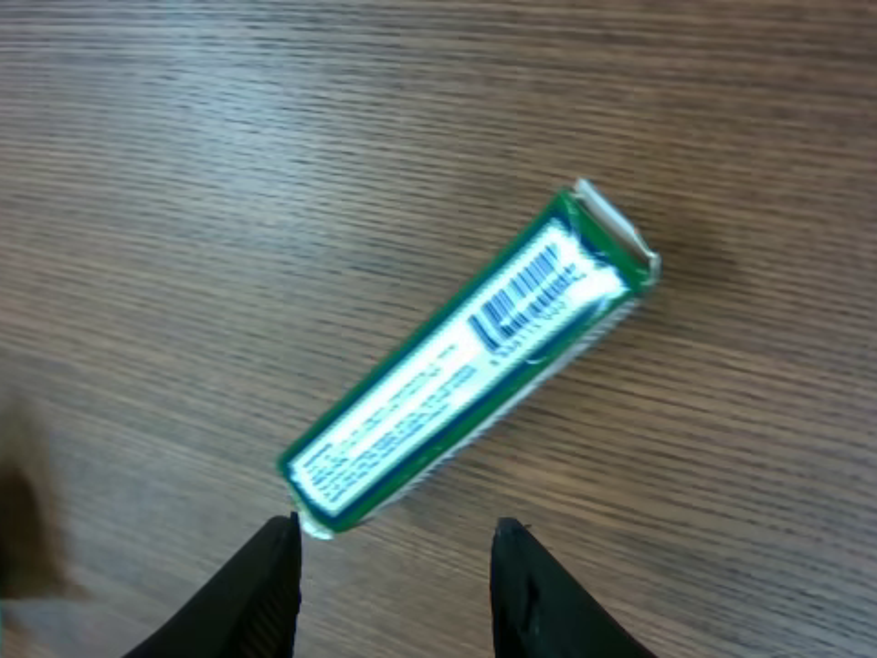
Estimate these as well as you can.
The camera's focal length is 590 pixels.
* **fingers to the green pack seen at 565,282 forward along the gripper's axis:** 3.3 cm
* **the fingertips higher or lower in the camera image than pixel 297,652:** higher
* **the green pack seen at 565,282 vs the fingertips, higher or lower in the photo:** higher
